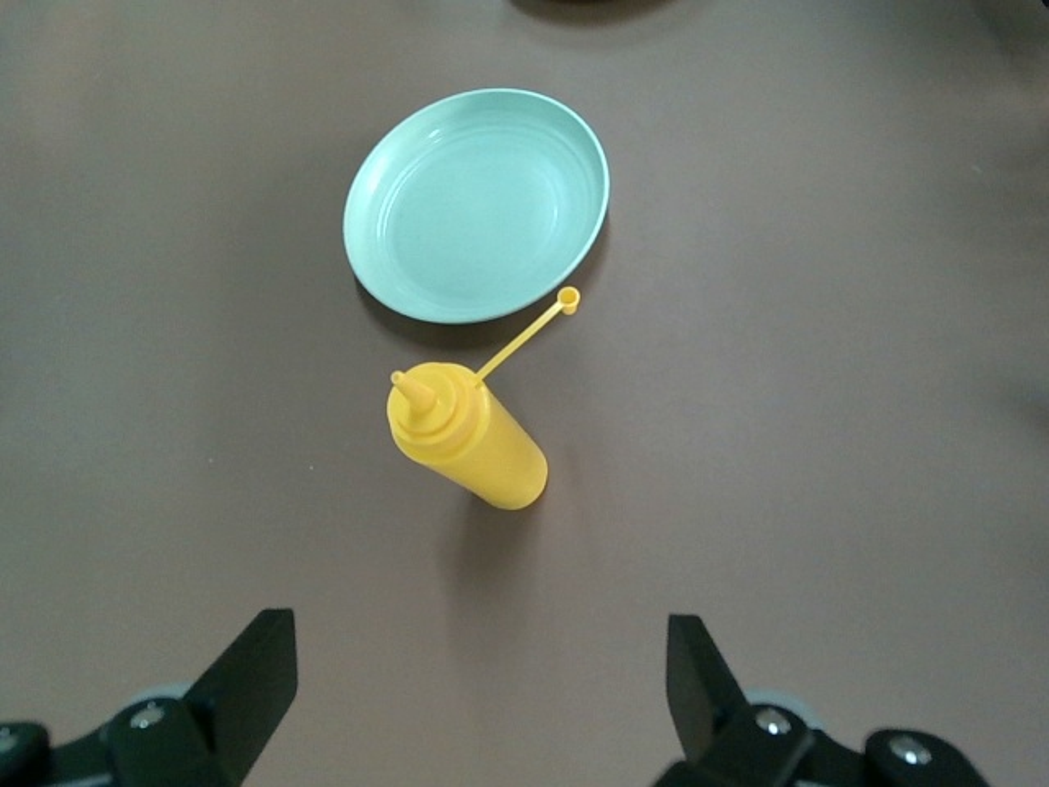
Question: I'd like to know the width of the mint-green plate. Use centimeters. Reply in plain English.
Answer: Something like 19.7cm.

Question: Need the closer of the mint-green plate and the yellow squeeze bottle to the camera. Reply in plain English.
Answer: The yellow squeeze bottle sits closer.

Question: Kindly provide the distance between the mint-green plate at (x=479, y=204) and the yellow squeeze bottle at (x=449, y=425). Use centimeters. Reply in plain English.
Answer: It's about 26.3cm.

